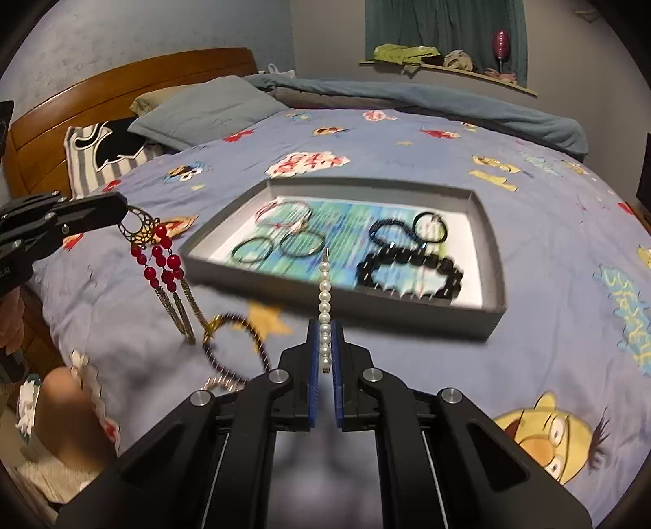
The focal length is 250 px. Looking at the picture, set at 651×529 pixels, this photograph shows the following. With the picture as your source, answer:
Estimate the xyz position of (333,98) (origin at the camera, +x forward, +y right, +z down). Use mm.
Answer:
(1020, 56, -820)

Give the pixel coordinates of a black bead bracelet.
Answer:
(411,269)

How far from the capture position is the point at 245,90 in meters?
0.985

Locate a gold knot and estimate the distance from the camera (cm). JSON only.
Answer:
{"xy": [213, 325], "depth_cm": 20.1}

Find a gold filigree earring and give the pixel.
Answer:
(161, 252)

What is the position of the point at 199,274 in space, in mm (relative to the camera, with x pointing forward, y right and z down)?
(229, -122, 7)

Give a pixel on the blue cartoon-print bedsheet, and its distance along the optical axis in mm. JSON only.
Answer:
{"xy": [407, 143], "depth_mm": 558}

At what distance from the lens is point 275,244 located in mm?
273

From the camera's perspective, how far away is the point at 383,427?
5.8 centimetres

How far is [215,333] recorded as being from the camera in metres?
0.197

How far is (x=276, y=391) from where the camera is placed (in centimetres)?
7.2

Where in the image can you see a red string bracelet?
(281, 212)

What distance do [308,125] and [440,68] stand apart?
1.714 meters

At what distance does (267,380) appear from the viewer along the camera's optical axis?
76 mm

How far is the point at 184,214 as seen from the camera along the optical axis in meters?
0.372

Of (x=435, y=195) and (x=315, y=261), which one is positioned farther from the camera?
(x=435, y=195)

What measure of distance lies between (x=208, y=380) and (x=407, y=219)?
264 mm

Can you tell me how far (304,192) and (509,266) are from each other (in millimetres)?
280

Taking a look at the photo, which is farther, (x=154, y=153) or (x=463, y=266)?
(x=154, y=153)

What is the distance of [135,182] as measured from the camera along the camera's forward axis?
54.3 cm

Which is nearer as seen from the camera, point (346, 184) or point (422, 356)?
point (422, 356)

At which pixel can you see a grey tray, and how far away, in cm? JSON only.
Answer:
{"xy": [366, 183], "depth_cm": 30.7}

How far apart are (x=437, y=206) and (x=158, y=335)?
347mm
